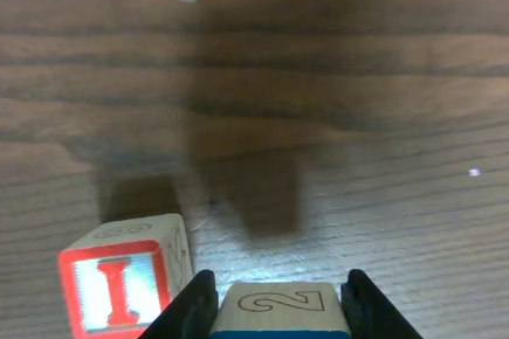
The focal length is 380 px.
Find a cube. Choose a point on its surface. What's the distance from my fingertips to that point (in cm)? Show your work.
Where the fingertips would meet: pixel (270, 293), depth ≈ 9.5 cm
Cube: pixel (124, 268), depth ≈ 10.9 cm
Ahead = object depth - fingertip depth = 10.9 - 9.5 = 1.4 cm
Right of the fingertips ≈ -4.2 cm
Down from the fingertips ≈ -0.2 cm
Total distance = √(ahead² + right² + down²) = √(1.4² + (-4.2)² + (-0.2)²) = 4.4 cm
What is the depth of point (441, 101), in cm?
13.8
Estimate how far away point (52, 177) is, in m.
0.14
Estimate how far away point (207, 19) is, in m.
0.13
